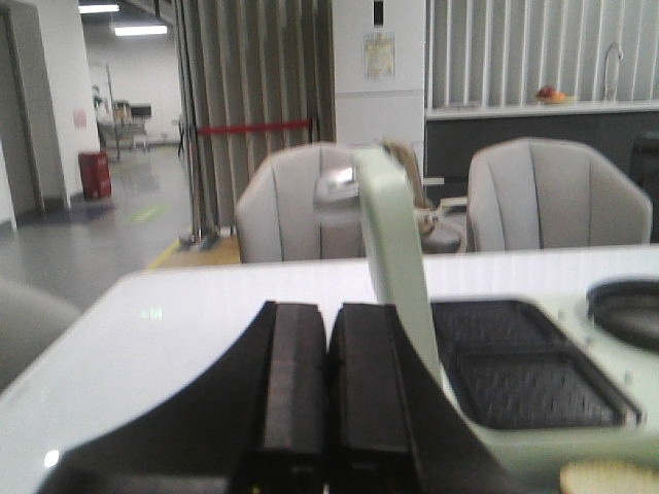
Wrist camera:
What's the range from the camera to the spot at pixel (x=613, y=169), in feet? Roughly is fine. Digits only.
4
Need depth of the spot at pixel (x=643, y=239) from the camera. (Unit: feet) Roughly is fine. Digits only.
4
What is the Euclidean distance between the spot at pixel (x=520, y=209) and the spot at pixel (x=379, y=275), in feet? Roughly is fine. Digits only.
4
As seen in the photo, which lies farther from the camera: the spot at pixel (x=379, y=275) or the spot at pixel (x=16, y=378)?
spot at pixel (x=16, y=378)
